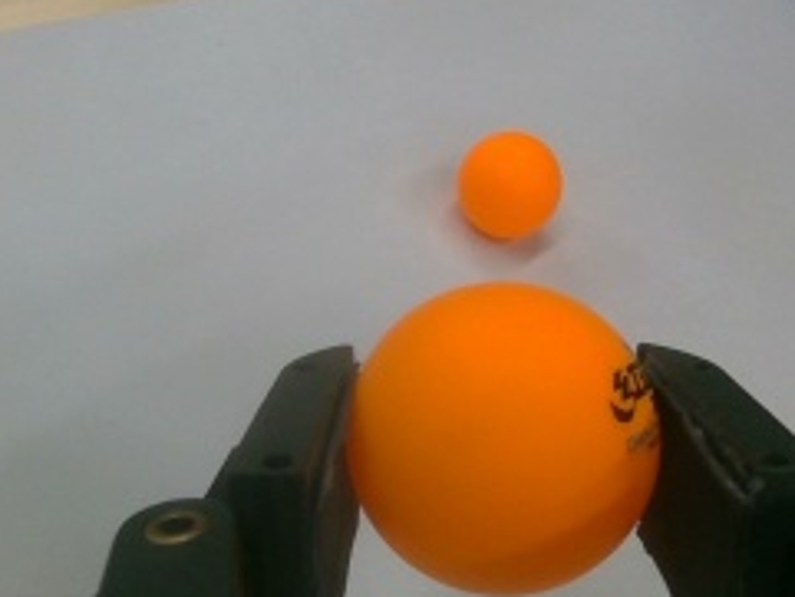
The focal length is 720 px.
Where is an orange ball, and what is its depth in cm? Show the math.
Pixel: (509, 169)
Opposite edges: (511, 133), (511, 239)
Size in the image = 239 - 133 = 106 px
Real size: about 3.8 cm
Depth = focal length * real size / size in the image = 720 * 3.8 / 106 = 25.8 cm
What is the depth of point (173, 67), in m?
0.30
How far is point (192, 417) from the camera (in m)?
0.21
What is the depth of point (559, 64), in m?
0.38
